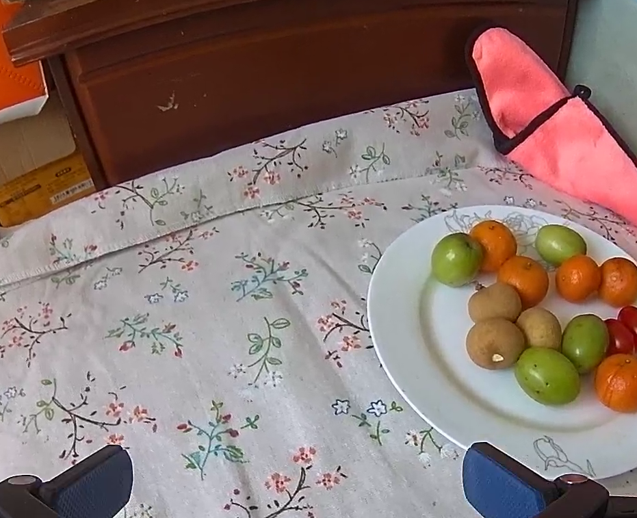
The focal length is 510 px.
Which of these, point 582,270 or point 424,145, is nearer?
point 582,270

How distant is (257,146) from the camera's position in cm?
37.2

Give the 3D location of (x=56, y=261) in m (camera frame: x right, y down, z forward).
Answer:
(-0.192, -0.003, 0.342)

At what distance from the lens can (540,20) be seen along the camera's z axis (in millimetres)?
406

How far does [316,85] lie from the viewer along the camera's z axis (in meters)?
0.384

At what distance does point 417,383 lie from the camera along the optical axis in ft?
0.796

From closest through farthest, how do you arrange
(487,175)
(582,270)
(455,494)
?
(455,494), (582,270), (487,175)

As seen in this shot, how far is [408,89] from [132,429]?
0.335 metres

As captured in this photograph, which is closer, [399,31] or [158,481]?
[158,481]

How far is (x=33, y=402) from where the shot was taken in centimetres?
26.1

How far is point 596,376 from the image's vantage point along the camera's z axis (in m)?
0.235

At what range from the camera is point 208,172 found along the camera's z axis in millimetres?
361

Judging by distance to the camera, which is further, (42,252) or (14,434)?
(42,252)

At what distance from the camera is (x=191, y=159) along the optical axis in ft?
1.272

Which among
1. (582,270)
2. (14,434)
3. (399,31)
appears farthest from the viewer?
(399,31)

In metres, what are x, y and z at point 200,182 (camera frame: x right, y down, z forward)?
(-0.085, -0.057, 0.361)

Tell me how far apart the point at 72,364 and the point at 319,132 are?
0.788ft

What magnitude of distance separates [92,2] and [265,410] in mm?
269

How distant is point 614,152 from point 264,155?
28.2 cm

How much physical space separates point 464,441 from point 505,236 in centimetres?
13.8

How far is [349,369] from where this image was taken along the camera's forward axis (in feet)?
0.886

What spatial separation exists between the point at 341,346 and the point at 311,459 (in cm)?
6.9

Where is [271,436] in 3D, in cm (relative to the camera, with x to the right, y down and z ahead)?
(-2.3, 8.8, 24.4)
